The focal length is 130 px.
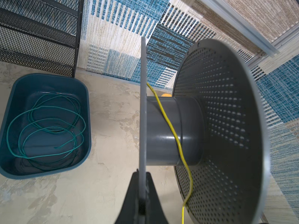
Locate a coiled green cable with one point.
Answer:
(48, 128)

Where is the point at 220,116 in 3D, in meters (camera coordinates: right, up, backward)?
(0.052, -0.003, -0.095)

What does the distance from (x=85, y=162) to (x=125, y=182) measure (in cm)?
12.6

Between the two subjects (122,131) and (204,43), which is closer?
(204,43)

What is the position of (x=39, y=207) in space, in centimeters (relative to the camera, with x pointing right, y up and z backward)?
(-23.1, -18.7, -25.6)

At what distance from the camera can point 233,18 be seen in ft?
1.353

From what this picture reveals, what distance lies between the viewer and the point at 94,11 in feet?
1.173

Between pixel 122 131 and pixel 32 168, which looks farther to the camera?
pixel 122 131

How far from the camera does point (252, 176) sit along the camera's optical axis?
74mm

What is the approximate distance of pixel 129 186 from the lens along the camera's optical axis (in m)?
0.078

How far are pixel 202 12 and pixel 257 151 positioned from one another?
1.668 ft

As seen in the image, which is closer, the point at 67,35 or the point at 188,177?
the point at 188,177

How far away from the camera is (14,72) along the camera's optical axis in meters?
0.350

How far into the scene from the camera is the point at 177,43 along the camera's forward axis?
512 millimetres

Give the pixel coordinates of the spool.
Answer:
(161, 143)

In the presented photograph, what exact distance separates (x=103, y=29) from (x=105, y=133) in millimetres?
322

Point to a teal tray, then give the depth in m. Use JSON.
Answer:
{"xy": [87, 97], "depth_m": 0.358}

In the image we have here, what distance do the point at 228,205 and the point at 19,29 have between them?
0.563 meters

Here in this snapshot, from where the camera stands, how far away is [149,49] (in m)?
0.502

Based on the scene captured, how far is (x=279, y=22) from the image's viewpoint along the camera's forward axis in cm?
52.4
